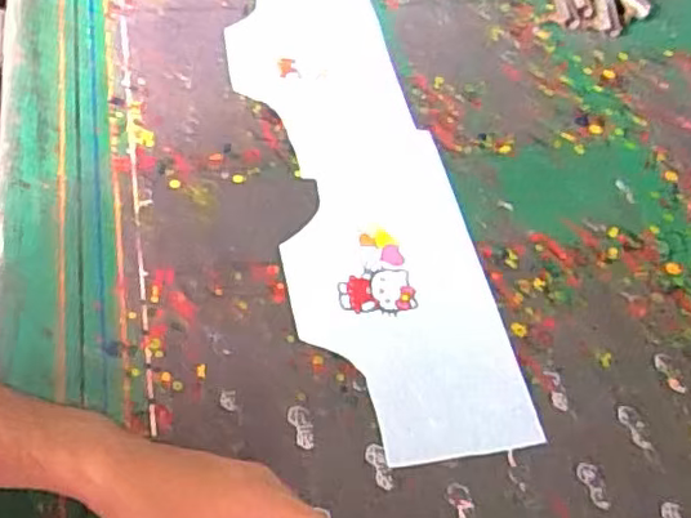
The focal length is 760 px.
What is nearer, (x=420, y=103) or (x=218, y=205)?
(x=218, y=205)

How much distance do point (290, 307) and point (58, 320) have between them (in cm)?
18.2

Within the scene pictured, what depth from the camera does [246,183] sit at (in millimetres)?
687

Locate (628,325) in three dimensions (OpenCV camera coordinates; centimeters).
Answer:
(23.6, 5.5, 64.3)

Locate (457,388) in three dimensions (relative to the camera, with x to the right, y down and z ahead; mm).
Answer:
(86, 100, 590)

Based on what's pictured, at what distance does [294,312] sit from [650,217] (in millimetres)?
349

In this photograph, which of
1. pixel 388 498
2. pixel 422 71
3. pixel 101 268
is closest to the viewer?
pixel 388 498

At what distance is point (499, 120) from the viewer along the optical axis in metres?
0.77

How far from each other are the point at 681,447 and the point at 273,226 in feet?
1.20

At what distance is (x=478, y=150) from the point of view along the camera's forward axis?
2.437 ft

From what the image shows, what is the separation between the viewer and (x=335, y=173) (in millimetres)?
705

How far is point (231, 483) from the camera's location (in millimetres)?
429

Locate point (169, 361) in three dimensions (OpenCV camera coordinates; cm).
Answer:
(-13.5, 7.9, 57.6)

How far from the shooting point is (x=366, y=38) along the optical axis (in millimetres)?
815

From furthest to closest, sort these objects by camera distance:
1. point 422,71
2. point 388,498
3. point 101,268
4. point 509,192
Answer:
point 422,71
point 509,192
point 101,268
point 388,498

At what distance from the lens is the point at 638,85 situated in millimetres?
818

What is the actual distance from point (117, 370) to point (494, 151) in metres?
0.41

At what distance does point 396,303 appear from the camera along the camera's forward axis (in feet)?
2.08

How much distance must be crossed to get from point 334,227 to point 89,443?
311mm

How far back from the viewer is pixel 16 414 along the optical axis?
0.42 m

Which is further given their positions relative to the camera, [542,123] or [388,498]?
[542,123]

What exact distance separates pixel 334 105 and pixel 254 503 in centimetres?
43.7

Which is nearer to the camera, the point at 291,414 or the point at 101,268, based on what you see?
the point at 291,414
